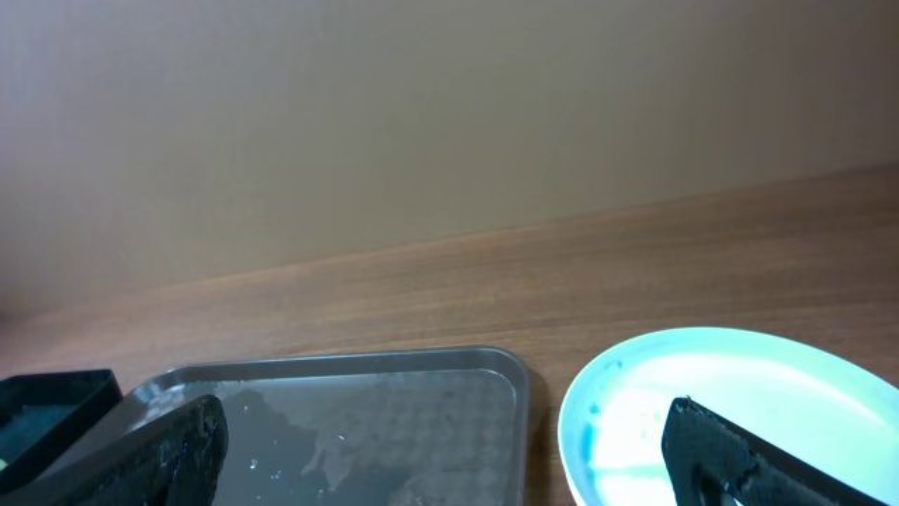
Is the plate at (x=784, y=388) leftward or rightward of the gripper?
right

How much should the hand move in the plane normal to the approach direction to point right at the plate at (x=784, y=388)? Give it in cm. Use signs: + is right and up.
(21.2, -12.4)

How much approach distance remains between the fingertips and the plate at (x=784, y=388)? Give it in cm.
15.1

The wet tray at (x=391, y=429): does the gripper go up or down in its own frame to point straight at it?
down

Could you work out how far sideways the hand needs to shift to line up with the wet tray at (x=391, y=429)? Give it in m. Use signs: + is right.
-0.042

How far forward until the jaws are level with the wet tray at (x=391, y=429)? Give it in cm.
18.6

